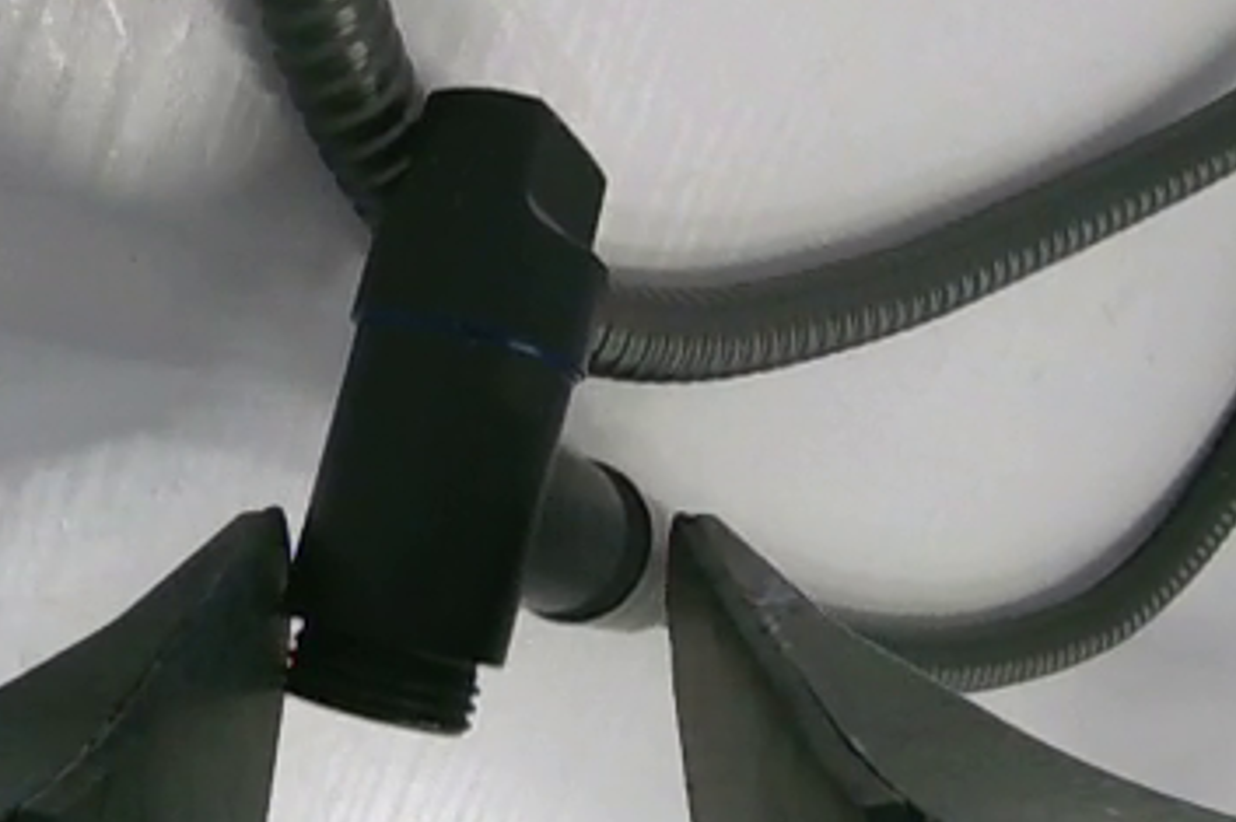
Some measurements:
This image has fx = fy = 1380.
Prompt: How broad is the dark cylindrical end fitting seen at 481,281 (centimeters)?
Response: 2.3 cm or so.

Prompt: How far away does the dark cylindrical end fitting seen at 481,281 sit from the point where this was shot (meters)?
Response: It's about 0.139 m away.

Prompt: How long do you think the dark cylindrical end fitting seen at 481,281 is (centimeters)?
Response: Probably 6.5 cm.

